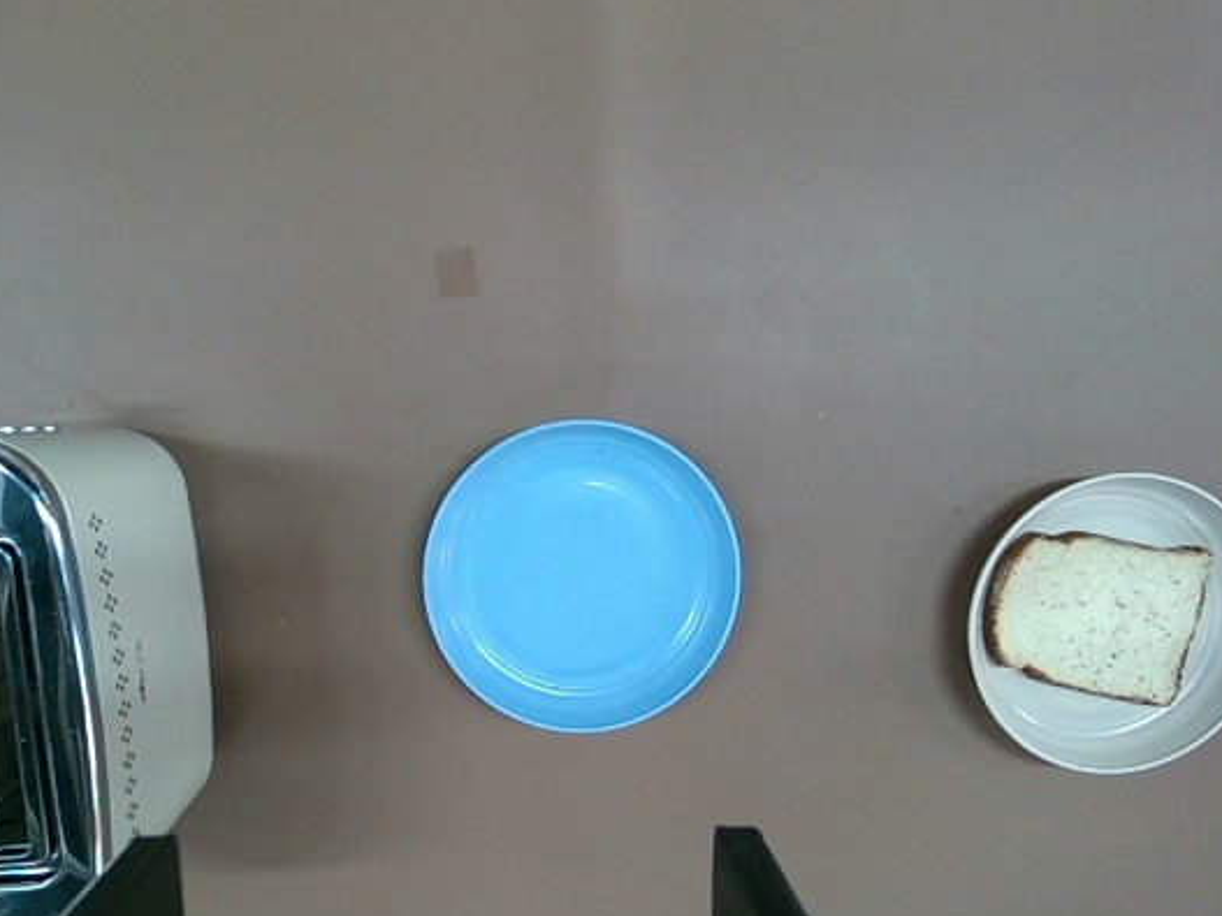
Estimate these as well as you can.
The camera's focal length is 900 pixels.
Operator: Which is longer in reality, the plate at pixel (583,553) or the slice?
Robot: The plate
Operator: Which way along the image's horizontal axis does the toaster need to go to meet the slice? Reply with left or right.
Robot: Right
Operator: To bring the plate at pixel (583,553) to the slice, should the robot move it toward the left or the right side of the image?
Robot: Right
